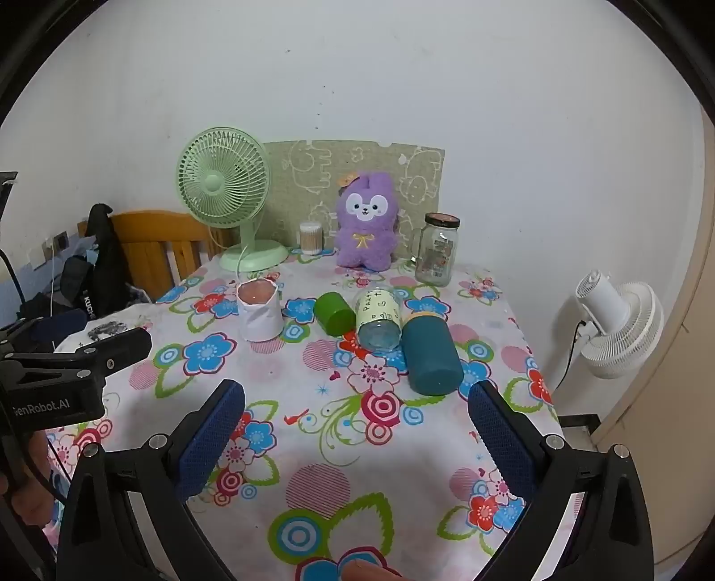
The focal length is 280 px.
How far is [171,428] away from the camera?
0.24 metres

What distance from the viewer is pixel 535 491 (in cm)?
5.2

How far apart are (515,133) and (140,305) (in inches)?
44.32

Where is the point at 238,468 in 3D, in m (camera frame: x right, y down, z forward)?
(-0.115, 0.160, 0.218)

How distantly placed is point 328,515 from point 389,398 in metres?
0.15

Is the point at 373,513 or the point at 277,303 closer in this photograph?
the point at 373,513

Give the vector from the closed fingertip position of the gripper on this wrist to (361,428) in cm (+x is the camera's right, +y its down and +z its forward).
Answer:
(0.5, 9.5, 14.4)

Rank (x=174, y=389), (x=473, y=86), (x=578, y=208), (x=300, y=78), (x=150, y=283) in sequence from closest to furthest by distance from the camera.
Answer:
(x=174, y=389)
(x=473, y=86)
(x=300, y=78)
(x=578, y=208)
(x=150, y=283)

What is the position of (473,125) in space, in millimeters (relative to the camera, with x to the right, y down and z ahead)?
(270, -414, 494)

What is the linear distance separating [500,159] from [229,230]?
747 mm

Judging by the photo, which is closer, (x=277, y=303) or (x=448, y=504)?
(x=448, y=504)

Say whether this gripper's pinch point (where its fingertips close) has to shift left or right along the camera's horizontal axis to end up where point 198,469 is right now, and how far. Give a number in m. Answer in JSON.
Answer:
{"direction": "left", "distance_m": 0.052}

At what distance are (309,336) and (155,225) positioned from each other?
0.74m

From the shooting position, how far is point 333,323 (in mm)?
390

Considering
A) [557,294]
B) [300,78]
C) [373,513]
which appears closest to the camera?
[373,513]

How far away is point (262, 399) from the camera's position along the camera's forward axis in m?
0.30

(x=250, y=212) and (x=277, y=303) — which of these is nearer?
(x=277, y=303)

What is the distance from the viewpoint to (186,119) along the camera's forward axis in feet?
1.82

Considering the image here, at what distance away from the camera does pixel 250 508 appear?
0.602 feet

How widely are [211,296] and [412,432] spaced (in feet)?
1.44

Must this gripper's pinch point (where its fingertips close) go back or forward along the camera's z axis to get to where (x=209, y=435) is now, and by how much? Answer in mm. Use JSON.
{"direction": "back", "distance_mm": 52}

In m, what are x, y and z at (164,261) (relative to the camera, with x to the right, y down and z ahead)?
(-0.676, -0.154, 0.793)

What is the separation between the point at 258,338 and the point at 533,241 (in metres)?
0.68

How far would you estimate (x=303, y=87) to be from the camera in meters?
0.50

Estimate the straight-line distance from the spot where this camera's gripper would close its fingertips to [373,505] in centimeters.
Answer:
15.8

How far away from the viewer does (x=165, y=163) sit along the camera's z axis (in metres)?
0.63

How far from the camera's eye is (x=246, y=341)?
1.264ft
